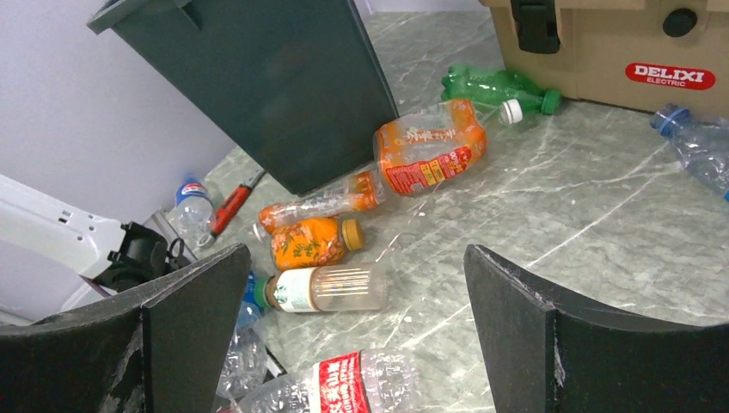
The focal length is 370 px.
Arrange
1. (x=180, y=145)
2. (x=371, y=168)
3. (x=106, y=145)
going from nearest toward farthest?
(x=371, y=168) → (x=106, y=145) → (x=180, y=145)

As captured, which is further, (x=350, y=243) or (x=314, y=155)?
(x=314, y=155)

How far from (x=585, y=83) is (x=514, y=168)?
5.23 inches

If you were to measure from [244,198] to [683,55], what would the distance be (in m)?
0.64

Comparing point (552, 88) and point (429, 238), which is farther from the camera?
point (552, 88)

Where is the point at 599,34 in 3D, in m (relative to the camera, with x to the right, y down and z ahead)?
(0.244, -0.182, 0.395)

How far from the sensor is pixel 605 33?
0.39m

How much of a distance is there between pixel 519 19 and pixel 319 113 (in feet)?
0.88

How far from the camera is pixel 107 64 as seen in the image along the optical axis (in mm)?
639

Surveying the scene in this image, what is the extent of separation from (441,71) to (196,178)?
1.808 feet

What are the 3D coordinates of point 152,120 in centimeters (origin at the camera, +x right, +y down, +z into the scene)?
(-42.3, -16.4, 71.5)

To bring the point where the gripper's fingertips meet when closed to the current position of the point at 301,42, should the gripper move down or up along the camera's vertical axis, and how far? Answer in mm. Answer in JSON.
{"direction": "up", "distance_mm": 206}

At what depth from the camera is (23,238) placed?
0.41 metres

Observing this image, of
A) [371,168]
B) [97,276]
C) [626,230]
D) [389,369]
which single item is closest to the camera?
[389,369]

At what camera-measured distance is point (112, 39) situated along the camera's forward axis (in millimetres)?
631

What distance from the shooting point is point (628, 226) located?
0.37 meters

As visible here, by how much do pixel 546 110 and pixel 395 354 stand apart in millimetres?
367

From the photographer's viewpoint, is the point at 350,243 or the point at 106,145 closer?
the point at 350,243

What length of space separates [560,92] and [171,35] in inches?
18.48

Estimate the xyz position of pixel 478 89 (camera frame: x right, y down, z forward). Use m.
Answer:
(0.148, -0.159, 0.516)

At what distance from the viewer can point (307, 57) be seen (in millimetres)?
444

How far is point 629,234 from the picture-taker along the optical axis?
0.37 m

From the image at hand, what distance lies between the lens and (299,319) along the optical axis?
474mm

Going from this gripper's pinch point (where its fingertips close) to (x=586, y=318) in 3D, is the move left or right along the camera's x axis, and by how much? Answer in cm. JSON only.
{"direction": "right", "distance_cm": 4.8}

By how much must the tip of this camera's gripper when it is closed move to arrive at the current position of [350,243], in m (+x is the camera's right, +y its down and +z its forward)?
(-0.021, 0.030, 0.327)

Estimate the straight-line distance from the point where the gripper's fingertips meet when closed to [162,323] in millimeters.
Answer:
76

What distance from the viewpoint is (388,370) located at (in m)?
0.34
